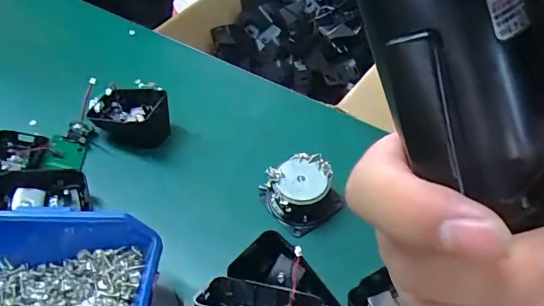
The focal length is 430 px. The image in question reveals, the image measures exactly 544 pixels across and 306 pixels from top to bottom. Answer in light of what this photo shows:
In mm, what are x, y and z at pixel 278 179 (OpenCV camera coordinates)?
(5, 19, 322)

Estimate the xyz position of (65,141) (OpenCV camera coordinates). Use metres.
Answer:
(-0.181, -0.010, 0.379)

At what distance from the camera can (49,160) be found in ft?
1.180

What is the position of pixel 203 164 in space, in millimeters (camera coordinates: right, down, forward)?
(-63, 11, 398)

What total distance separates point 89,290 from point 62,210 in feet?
0.176

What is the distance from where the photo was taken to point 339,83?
0.775 m

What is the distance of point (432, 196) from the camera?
0.360 feet

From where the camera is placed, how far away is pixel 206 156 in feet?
1.309

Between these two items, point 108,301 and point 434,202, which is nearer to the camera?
point 434,202

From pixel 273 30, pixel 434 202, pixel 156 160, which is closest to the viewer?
pixel 434 202

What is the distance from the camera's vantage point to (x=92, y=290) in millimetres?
272

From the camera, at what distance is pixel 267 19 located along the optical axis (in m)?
0.865

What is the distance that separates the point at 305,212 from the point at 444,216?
0.220 metres

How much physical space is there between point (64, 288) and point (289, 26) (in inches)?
27.27

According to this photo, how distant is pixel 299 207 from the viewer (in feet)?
1.035

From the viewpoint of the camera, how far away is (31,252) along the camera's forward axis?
284mm

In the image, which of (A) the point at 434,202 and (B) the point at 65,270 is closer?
(A) the point at 434,202

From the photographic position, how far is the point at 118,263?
27.2 centimetres

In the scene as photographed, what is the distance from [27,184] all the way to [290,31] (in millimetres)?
634

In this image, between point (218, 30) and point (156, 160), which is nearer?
point (156, 160)

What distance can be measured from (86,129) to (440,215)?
35.3 centimetres

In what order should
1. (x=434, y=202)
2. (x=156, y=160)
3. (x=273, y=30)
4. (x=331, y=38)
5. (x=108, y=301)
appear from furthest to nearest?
1. (x=273, y=30)
2. (x=331, y=38)
3. (x=156, y=160)
4. (x=108, y=301)
5. (x=434, y=202)

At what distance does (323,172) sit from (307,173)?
1.2 centimetres
